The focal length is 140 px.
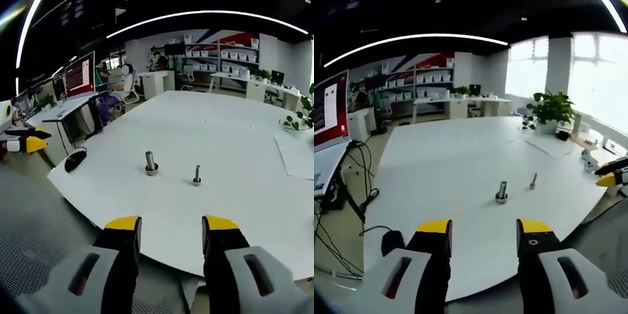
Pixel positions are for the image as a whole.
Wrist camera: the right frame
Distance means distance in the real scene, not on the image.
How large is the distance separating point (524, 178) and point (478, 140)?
1.301ft

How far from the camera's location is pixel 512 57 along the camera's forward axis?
3551 millimetres

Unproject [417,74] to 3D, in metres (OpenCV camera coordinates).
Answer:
(-2.142, -3.208, 4.425)

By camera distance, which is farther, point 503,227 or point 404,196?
point 404,196

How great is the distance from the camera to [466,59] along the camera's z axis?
15.317ft

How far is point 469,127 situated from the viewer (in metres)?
1.027

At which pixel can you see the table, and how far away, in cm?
(447,163), 56.6 cm

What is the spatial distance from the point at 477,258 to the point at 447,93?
3.492m

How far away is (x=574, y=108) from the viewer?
2.088m

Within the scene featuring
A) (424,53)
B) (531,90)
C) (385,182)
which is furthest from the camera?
(424,53)

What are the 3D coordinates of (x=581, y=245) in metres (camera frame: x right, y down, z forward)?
(0.284, 0.234, 0.219)

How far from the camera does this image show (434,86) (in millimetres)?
4818

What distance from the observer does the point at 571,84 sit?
6.473ft

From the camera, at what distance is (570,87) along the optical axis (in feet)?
6.560

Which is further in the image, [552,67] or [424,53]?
[424,53]

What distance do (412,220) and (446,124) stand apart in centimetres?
88.2

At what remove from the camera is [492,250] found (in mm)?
252

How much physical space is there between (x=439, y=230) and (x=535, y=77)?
12.909 feet
